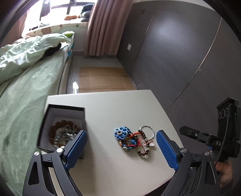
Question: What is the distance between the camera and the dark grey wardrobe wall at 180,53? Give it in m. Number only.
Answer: 0.498

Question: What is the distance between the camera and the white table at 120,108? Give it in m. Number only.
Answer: 0.304

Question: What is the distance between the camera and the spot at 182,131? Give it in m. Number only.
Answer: 0.142

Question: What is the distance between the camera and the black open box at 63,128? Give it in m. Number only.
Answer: 0.196

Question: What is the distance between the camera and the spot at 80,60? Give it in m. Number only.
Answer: 1.270

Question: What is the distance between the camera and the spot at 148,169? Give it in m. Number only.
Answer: 0.193

